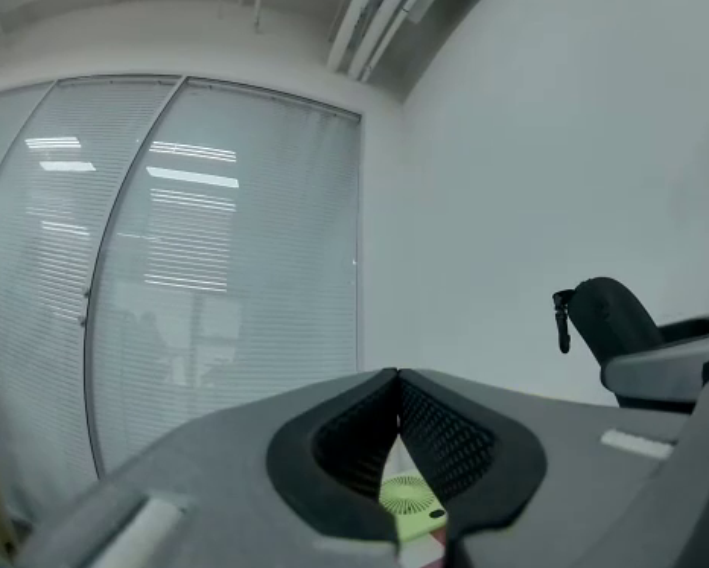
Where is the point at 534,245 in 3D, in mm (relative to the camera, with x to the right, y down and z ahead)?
(476, -95, 487)

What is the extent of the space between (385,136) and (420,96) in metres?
0.341

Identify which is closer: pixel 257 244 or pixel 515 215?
pixel 515 215

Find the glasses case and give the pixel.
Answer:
(612, 320)

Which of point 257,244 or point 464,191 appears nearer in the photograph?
point 464,191

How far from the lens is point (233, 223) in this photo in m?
0.855

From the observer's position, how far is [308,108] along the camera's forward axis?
107.0 cm

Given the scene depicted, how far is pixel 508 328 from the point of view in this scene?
1.841 ft

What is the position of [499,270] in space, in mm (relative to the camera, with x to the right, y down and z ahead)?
(435, -35, 601)

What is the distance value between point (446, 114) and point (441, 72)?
1.143 ft

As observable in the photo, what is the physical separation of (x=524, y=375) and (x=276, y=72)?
183.7 cm

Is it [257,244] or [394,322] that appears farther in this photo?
[394,322]

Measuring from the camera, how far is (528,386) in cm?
48.2

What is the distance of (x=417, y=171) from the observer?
1061 millimetres

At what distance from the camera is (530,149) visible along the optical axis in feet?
1.555

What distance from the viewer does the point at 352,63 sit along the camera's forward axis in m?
1.111

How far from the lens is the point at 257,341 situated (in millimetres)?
808

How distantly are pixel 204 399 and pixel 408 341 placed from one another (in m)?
0.805
